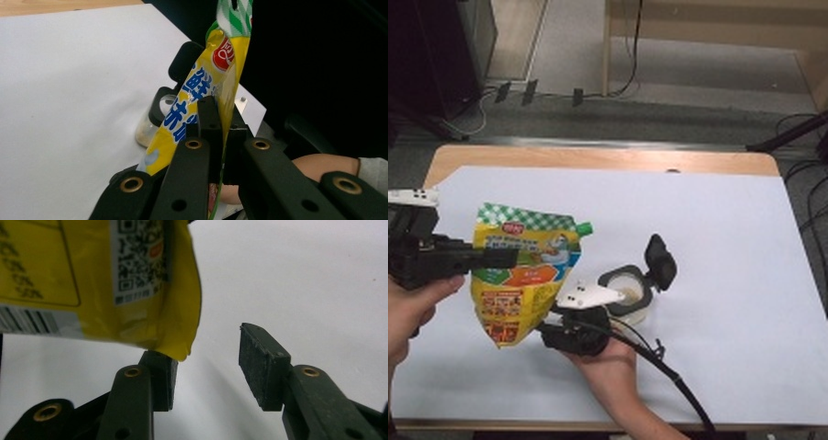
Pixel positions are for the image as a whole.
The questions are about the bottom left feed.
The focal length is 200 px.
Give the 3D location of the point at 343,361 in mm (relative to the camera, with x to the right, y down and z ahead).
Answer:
(97, 21, 127)

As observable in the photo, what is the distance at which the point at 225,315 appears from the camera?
0.181 m

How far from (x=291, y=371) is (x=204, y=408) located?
73mm

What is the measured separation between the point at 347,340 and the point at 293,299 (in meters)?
0.055

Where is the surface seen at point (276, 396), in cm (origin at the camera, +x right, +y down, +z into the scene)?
(3.1, 2.5, 7.4)

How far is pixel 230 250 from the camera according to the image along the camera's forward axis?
26.0 cm

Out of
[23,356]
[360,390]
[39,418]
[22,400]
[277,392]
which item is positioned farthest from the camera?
[23,356]

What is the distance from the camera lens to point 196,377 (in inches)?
5.65

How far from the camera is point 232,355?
0.493 ft

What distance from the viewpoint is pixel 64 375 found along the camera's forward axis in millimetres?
174

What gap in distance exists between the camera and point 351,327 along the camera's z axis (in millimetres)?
144

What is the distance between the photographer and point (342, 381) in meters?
0.119

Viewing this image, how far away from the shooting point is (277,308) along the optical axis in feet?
0.566

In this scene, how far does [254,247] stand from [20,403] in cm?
29.0

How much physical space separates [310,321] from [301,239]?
0.464ft

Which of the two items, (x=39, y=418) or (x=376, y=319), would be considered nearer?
(x=39, y=418)

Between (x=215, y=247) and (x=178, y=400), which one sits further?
(x=215, y=247)

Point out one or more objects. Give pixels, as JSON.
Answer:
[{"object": "yellow pouch", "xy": [90, 278]}]
